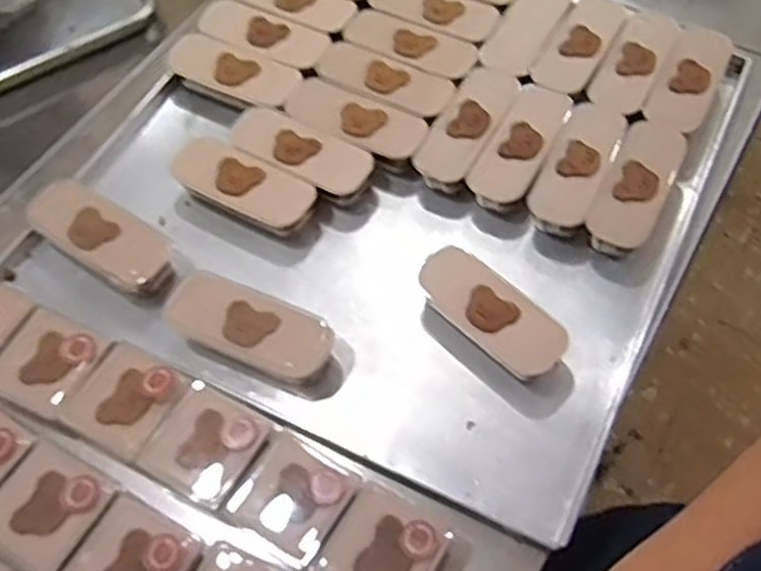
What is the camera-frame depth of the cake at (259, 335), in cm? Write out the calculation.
Opposite edges: (170, 294), (330, 362)
Actual size across the view ≈ 16.3 cm
Size in the image = sqrt((330 - 170)^2 + (362 - 294)^2) = 174 px
Focal length ≈ 750 px
Depth = focal length * actual size / size in the image = 750 * 16.3 / 174 = 70.3 cm
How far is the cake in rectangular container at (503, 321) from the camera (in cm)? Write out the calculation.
Opposite edges: (425, 259), (556, 365)
Actual size across the view ≈ 15.9 cm
Size in the image = sqrt((556 - 425)^2 + (365 - 259)^2) = 169 px
Depth = focal length * actual size / size in the image = 750 * 15.9 / 169 = 70.6 cm
